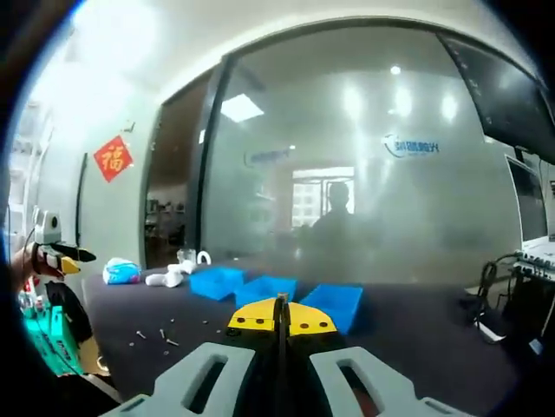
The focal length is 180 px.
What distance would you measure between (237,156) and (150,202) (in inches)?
44.71

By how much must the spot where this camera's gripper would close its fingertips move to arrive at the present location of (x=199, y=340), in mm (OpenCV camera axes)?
(-172, 177, 123)

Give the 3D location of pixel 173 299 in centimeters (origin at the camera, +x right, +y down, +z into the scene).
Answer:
(-31.2, 23.3, 39.6)

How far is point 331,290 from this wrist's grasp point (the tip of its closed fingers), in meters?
0.378

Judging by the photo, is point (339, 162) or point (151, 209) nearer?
point (339, 162)

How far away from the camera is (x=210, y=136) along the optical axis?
0.984 metres

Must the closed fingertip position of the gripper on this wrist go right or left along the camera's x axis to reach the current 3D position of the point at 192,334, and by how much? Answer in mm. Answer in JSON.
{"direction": "left", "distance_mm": 197}

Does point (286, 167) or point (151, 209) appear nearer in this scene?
point (286, 167)

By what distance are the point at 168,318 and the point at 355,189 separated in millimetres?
709

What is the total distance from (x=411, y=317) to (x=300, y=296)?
0.330 meters

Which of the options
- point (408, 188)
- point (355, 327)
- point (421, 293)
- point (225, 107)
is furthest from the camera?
point (225, 107)

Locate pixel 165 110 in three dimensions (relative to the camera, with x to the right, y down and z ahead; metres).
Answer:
(-1.289, -1.093, 1.390)

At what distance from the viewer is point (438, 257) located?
1.665 feet

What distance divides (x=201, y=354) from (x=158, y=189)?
1.689m

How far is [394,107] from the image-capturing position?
0.584 m

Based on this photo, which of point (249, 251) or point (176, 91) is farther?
point (176, 91)

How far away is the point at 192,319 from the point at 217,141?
0.942 metres

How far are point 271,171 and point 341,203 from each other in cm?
33.5

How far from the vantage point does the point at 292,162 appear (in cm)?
76.1

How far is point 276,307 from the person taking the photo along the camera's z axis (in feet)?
0.315

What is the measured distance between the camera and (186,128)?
1185 millimetres

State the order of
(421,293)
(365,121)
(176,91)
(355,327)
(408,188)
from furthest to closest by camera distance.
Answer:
(176,91), (365,121), (408,188), (421,293), (355,327)

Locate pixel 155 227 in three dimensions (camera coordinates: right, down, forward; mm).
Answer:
(-1167, 112, 1323)

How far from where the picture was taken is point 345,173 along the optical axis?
2.198 ft

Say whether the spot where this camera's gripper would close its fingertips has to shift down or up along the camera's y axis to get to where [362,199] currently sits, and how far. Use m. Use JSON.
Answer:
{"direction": "up", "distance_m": 0.111}

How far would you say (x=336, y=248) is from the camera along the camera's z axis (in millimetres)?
674

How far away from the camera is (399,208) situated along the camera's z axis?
584 millimetres
